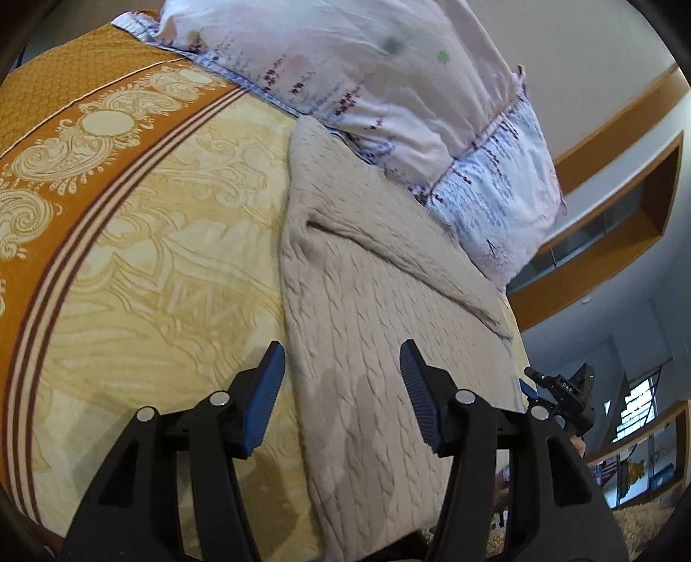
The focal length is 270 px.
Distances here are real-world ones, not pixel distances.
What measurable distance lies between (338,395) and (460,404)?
2.83 inches

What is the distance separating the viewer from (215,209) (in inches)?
5.54

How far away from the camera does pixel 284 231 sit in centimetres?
16.3

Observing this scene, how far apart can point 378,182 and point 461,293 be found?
0.663 ft

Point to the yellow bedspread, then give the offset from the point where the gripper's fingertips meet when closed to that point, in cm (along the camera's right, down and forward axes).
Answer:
(164, 268), offset (-8.4, -4.1, -2.8)

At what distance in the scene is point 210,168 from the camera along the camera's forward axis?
153 millimetres

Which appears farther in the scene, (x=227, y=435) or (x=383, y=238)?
(x=383, y=238)

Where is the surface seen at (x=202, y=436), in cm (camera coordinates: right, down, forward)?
(-3.9, 4.2, 5.6)

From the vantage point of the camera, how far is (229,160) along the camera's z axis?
0.171m

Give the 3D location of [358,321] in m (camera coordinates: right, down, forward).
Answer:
(0.009, 0.026, 0.172)

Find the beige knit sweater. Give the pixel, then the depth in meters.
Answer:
(371, 302), 0.194 meters

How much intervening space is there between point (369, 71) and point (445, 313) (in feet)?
1.037

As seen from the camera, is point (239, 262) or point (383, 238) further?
point (383, 238)

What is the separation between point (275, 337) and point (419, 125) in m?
0.375

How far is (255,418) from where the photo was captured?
0.237 ft

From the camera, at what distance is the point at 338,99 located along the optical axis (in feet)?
0.924

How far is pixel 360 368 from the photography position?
0.150 meters

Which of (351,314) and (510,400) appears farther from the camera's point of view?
(510,400)

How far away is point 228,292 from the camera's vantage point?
0.397 ft
